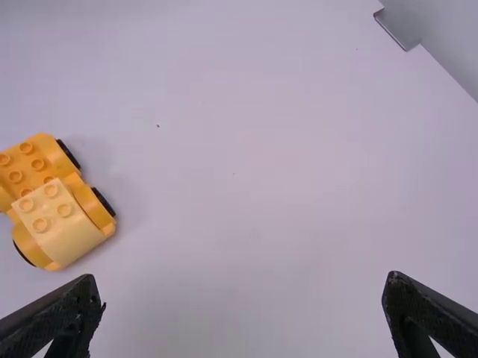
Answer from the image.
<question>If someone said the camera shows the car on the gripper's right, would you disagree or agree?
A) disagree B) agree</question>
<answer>A)</answer>
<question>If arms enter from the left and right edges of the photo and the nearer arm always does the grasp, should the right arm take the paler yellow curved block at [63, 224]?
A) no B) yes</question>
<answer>A)</answer>
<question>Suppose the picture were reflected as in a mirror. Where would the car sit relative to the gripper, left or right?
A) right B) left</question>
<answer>A)</answer>
